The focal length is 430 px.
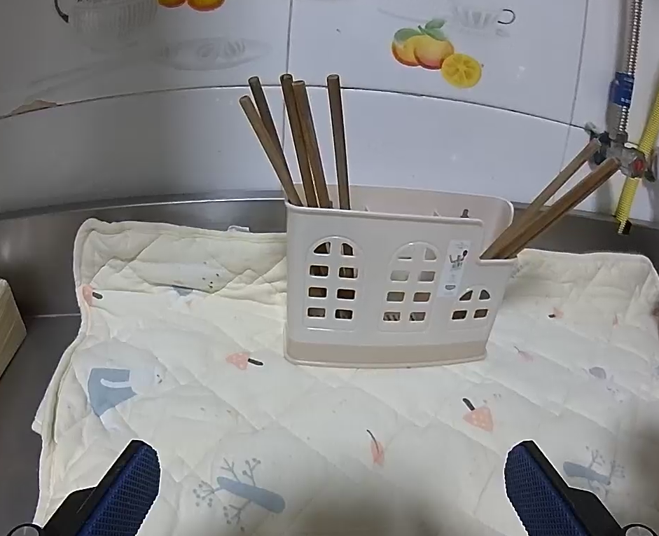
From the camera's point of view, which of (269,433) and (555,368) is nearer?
(269,433)

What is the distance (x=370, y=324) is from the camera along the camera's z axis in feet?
1.150

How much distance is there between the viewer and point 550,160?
1.508 feet

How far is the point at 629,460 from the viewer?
27.1cm

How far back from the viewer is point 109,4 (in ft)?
1.035

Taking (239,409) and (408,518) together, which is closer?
(408,518)

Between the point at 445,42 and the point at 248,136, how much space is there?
21.9 cm

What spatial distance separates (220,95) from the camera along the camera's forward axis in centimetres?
38.1

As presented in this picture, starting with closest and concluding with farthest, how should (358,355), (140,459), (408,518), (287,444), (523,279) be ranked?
(140,459) → (408,518) → (287,444) → (358,355) → (523,279)

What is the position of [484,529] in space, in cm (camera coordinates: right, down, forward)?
(10.0, 16.4, 22.6)

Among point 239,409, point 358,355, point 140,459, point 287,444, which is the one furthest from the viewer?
point 358,355

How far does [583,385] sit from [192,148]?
0.447m

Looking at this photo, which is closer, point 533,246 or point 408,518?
point 408,518

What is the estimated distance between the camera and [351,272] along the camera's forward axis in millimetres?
332

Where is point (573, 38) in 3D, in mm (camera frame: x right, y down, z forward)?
(276, -276, 390)

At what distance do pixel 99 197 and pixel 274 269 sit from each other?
0.204 meters

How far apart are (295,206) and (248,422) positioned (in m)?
0.162

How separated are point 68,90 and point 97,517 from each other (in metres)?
0.419

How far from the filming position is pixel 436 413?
1.059 feet

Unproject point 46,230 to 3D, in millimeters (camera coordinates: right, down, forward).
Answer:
(-290, -47, 376)

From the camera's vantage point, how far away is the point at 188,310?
40.1cm

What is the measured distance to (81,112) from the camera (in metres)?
0.359

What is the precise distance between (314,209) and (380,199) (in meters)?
0.085
